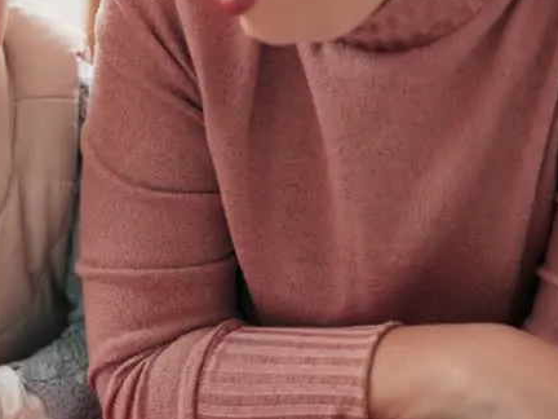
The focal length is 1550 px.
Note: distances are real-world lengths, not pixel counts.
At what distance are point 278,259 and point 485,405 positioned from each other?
0.21 m

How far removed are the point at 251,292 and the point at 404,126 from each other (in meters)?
0.20

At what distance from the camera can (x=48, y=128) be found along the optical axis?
1.24 meters

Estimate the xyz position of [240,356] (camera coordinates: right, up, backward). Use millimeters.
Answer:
(-27, -104, -1099)

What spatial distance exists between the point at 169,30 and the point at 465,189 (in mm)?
232

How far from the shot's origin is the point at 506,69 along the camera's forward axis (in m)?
1.02

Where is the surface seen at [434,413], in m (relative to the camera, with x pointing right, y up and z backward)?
(0.10, -0.13, -1.03)

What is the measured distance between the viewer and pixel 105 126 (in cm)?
113

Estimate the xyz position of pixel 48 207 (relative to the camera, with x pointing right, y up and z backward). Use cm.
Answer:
(-19, 0, -124)

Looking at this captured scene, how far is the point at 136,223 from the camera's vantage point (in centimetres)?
112

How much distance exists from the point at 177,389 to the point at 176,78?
0.73 ft

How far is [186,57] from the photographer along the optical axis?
1.10m

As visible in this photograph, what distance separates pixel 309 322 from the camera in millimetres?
1165

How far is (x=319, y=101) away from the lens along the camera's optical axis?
107 cm

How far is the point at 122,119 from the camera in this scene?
1.12 m

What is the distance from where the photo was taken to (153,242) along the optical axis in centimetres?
112

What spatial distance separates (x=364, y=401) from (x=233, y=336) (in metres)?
0.11

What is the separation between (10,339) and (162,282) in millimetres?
211
